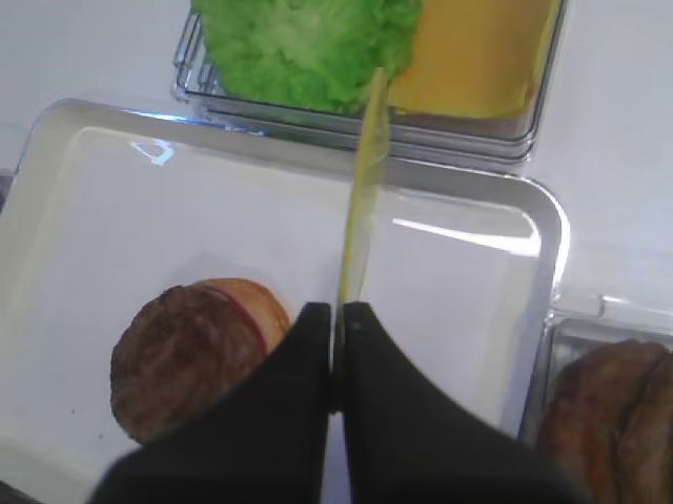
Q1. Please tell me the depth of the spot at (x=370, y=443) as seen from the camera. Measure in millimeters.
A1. 62 millimeters

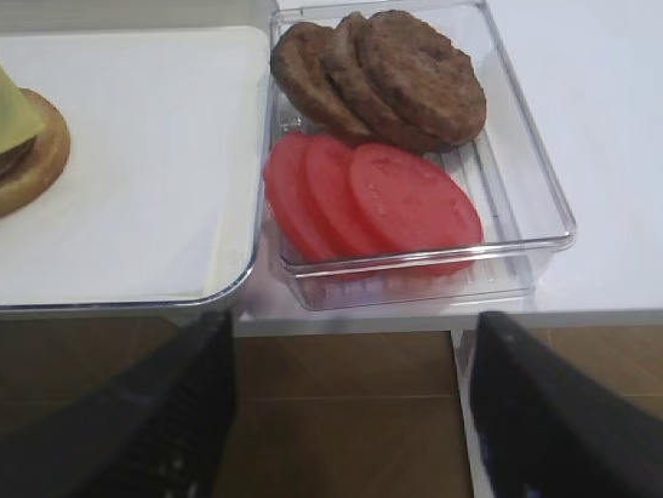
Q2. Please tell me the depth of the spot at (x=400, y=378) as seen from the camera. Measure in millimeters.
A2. 1120 millimeters

